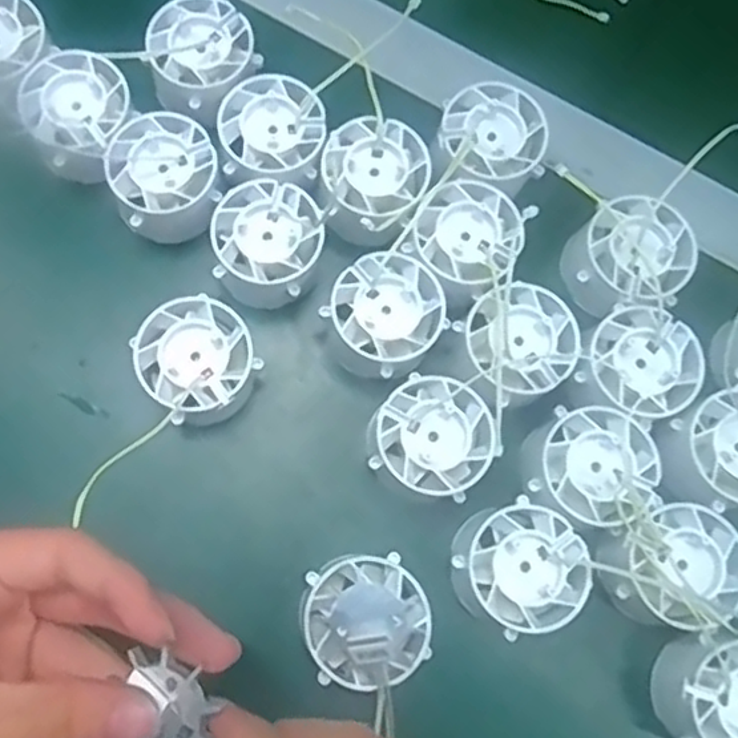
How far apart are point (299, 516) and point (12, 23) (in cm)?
26.4

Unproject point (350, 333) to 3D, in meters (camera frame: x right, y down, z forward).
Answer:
(-0.008, -0.016, 0.354)

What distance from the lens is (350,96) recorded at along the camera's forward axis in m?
0.370

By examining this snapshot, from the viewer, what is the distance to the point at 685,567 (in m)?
0.349

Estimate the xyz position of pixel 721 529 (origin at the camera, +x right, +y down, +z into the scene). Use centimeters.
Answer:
(14.7, 6.7, 35.4)

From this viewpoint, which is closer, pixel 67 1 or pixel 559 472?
pixel 559 472

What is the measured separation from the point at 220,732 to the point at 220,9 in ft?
1.004

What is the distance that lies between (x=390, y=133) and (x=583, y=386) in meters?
0.143

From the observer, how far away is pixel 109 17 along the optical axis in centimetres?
43.1

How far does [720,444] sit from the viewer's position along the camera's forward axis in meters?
0.358

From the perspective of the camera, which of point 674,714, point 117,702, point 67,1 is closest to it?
point 117,702

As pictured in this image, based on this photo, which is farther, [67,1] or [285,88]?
[67,1]

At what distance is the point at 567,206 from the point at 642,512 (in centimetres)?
14.9

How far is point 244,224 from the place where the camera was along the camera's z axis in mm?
355

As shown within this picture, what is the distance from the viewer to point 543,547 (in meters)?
0.343

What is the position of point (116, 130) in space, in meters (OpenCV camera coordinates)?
(-0.114, -0.107, 0.355)

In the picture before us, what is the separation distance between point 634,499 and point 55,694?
23.4cm

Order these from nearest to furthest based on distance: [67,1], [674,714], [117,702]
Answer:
1. [117,702]
2. [674,714]
3. [67,1]

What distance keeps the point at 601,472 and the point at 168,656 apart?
7.61 inches

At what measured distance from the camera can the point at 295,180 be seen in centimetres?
36.2

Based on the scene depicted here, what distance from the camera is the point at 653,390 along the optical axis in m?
0.362

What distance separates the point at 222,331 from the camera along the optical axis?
35.1cm
